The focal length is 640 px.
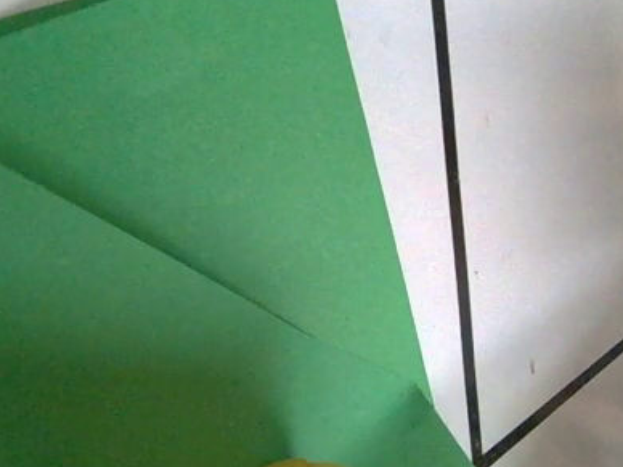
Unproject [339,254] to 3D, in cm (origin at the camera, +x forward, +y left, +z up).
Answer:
(9.8, -0.4, -0.3)

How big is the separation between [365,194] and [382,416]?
0.119 feet

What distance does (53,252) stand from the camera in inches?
2.62

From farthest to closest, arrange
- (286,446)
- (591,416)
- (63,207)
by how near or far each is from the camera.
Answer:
(591,416)
(286,446)
(63,207)

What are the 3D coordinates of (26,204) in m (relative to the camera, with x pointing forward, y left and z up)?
(0.064, 0.029, 0.003)

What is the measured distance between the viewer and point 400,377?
0.350 feet

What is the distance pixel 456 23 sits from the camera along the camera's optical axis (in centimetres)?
12.0

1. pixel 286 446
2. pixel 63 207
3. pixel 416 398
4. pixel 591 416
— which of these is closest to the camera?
pixel 63 207

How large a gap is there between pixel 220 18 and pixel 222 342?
1.63 inches

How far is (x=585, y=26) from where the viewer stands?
0.16 metres

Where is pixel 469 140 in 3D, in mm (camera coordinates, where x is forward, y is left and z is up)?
(124, -30, 18)

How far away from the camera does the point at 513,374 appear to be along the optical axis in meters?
0.14

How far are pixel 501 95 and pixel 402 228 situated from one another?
0.135ft

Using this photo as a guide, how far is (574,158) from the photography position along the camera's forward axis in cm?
15.5

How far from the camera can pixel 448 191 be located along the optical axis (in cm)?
12.0

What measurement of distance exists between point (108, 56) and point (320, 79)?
0.03 m

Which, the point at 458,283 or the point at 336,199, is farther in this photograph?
the point at 458,283

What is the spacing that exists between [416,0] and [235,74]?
0.04 metres

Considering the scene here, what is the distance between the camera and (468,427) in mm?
129

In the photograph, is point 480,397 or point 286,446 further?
point 480,397

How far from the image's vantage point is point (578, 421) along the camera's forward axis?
0.17 m

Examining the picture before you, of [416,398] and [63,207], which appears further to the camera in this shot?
[416,398]
